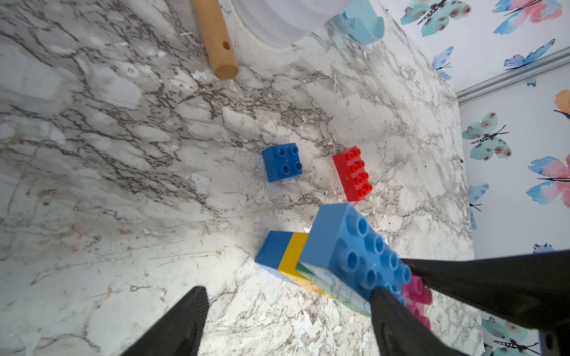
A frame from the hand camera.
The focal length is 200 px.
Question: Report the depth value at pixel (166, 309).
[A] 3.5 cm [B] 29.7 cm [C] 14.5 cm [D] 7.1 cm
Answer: [C]

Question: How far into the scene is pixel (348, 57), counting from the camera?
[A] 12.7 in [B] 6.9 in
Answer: [A]

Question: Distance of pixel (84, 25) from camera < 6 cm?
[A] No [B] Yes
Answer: [A]

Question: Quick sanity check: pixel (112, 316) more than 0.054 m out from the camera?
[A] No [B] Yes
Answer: [B]

